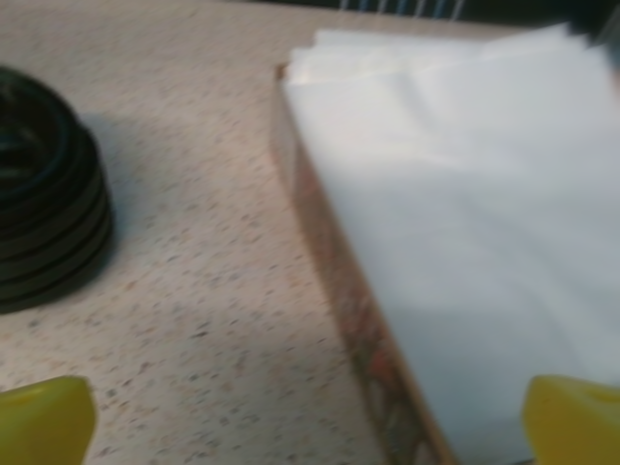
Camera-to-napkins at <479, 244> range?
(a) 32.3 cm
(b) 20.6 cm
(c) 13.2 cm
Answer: (b) 20.6 cm
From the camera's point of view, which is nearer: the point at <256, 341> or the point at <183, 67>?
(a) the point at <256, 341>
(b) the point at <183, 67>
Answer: (a) the point at <256, 341>
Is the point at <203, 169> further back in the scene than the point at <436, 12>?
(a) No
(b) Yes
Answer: (a) No
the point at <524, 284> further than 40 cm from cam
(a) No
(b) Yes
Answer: (a) No
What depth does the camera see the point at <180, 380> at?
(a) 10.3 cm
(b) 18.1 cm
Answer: (b) 18.1 cm
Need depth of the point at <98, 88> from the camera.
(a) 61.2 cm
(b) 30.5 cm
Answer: (b) 30.5 cm
